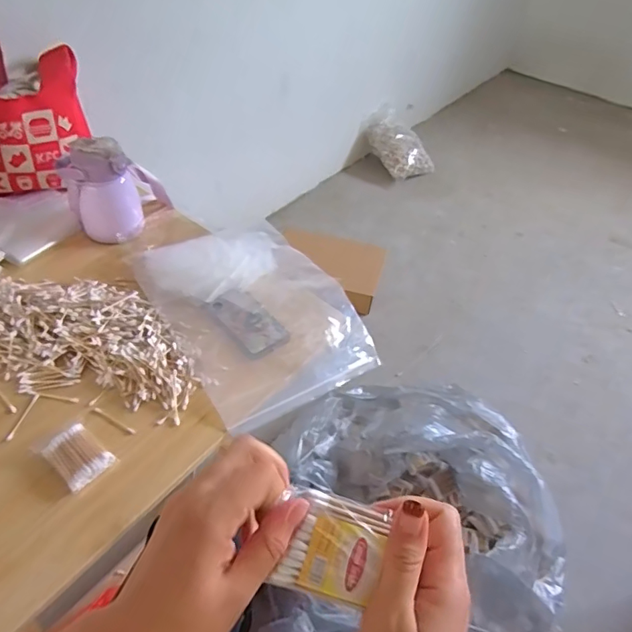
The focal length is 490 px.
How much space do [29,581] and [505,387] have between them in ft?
4.193

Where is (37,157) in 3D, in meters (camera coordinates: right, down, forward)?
(-0.497, -0.282, 0.870)

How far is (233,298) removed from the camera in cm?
78.5

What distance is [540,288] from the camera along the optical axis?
5.598ft

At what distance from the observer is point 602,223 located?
1968 mm

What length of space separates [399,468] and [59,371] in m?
0.709

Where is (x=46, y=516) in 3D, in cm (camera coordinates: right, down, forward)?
(-30.7, 22.8, 55.6)

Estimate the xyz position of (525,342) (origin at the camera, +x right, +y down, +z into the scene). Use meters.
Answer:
(0.673, 0.085, 1.569)

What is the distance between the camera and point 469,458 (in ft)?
3.389

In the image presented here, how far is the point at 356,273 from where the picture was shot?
1478mm

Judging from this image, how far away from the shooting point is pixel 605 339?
1.621 m

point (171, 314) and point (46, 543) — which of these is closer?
point (46, 543)

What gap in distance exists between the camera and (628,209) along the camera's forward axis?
80.72 inches

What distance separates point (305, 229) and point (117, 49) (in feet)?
2.486

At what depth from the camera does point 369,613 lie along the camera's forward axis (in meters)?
0.256

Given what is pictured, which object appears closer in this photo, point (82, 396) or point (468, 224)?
point (82, 396)

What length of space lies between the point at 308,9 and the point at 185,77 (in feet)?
1.446

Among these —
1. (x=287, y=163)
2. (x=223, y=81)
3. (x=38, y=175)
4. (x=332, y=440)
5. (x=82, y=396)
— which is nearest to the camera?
(x=82, y=396)

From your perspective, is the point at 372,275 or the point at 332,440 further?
the point at 372,275

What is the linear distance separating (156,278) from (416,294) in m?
1.008

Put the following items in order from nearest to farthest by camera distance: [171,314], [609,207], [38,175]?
[171,314] → [38,175] → [609,207]

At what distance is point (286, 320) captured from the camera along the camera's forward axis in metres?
0.767

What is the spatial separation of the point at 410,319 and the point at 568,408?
509 millimetres
